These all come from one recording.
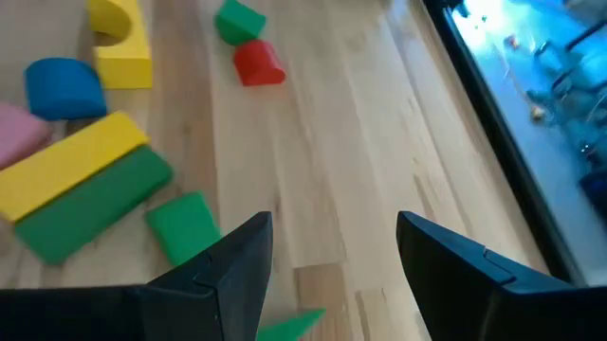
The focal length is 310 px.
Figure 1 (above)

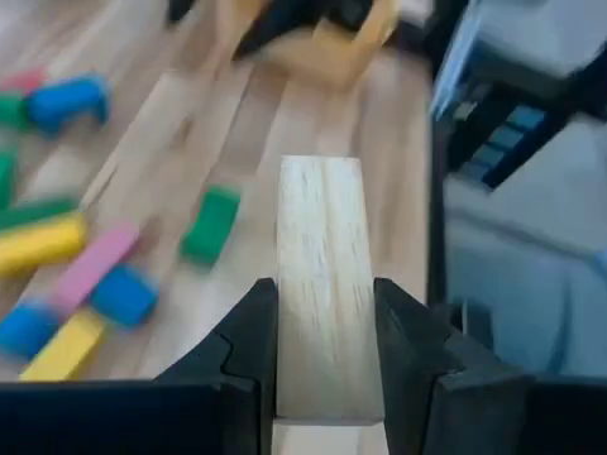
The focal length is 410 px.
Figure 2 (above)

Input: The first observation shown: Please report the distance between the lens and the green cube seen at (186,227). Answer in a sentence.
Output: Measured from the camera, the green cube seen at (186,227) is 6.6 inches away.
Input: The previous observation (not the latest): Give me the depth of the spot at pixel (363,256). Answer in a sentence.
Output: Along the camera's viewing axis, the spot at pixel (363,256) is 9.0 inches out.
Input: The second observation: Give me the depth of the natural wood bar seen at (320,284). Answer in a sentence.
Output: From the lens, the natural wood bar seen at (320,284) is about 4.1 inches away.
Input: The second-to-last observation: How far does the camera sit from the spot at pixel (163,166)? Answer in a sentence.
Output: The depth of the spot at pixel (163,166) is 7.2 inches.
